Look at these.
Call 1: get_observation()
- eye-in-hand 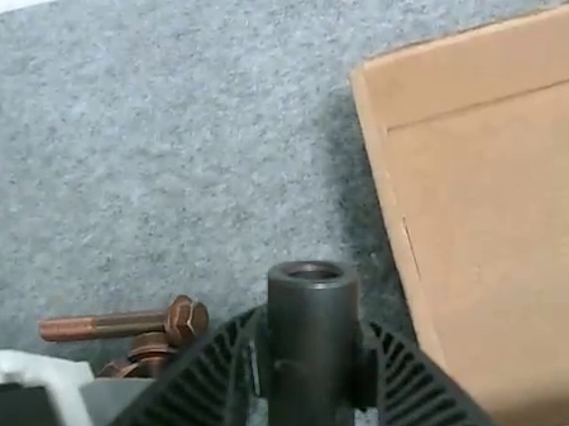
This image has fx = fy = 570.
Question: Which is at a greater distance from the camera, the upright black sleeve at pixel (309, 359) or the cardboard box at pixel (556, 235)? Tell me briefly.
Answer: The cardboard box is further away.

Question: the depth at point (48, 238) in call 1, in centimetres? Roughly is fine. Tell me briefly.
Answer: The depth is 29 cm.

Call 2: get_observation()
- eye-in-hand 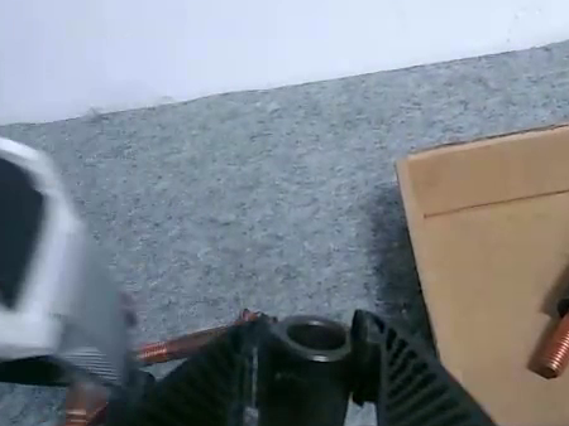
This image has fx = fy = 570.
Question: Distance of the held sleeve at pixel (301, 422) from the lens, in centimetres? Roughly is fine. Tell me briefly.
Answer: The camera is 12 cm from the held sleeve at pixel (301, 422).

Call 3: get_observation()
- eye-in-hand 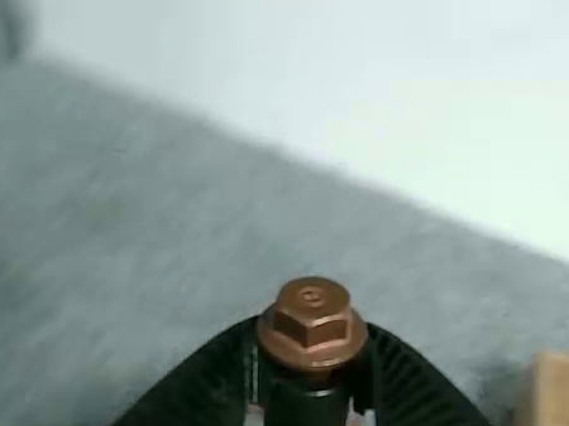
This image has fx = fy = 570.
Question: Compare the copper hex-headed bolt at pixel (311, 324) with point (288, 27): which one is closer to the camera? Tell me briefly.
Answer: The copper hex-headed bolt at pixel (311, 324).

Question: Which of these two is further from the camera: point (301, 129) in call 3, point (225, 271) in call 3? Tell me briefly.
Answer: Point (301, 129) in call 3, by depth.

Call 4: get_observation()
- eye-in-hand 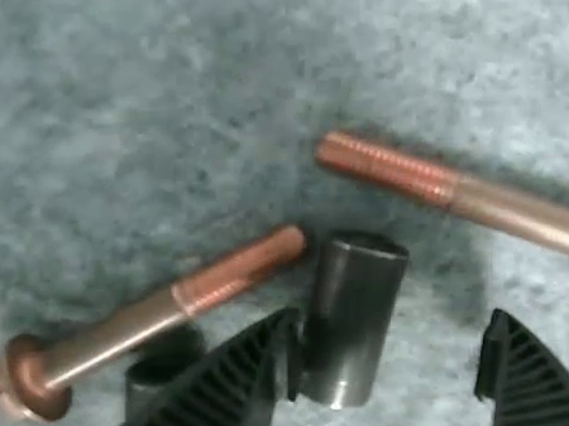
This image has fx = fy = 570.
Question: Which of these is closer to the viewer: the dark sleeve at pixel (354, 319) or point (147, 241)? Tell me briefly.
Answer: The dark sleeve at pixel (354, 319), it seems.

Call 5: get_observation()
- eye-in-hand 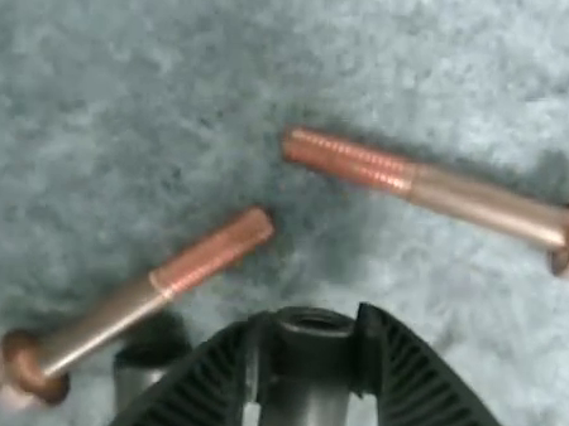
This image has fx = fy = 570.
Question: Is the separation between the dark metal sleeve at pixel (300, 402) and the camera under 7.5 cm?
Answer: no

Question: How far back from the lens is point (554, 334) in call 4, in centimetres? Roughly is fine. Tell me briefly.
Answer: 12 cm.

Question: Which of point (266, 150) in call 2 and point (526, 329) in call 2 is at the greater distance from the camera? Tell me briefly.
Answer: Point (266, 150) in call 2 is farther.

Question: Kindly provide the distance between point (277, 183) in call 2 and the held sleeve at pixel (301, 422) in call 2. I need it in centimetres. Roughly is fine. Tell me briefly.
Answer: ~25 cm

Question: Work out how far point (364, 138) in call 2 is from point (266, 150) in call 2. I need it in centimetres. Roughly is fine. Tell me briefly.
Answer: Best guess: 7 cm.

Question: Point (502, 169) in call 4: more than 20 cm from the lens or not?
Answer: no

